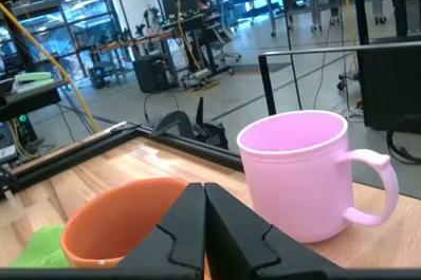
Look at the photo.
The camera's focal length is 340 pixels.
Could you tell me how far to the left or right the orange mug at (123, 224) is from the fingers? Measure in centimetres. Left by 4.9 centimetres.
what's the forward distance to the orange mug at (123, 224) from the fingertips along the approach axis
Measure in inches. 4.6 inches.
